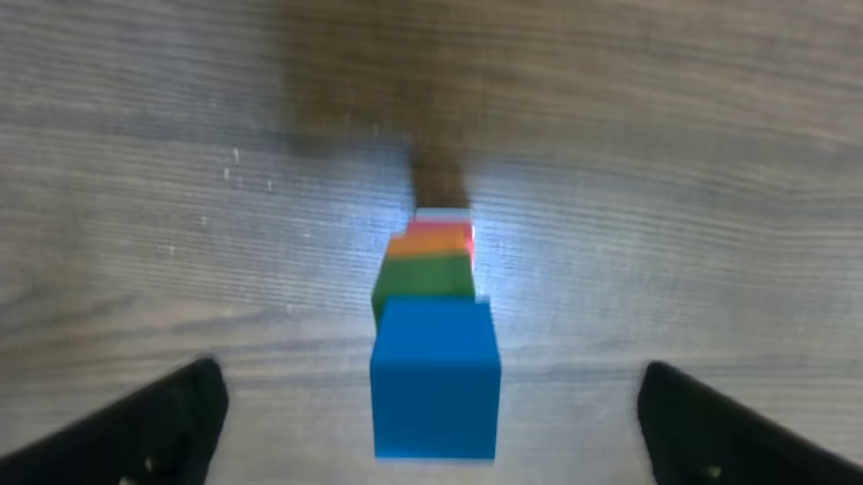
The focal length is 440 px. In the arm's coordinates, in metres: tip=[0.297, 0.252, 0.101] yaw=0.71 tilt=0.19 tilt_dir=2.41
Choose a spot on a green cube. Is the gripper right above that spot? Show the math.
Green cube: at (425, 278)
Spot straight below the gripper: (431, 377)
Error right in the image ≈ -0.003 m
Error up in the image ≈ 0.009 m
Image right, in the arm's axes = (cos(yaw), sin(yaw)) = (cos(0.71), sin(0.71)) = (0.758, 0.652)
Image up, in the arm's axes = (-sin(yaw), cos(yaw)) = (-0.652, 0.758)
Move = error right * image right + error up * image up = -0.003 * (0.758, 0.652) + 0.009 * (-0.652, 0.758) = (-0.008, 0.005) m
Target = tip + move = (0.297, 0.252) + (-0.008, 0.005) = (0.289, 0.257) m
Distance to move = sqrt((-0.008)^2 + 0.005^2) = 0.009 m
Lined up (within 0.02 m)? 0.009 < 0.02, so yes
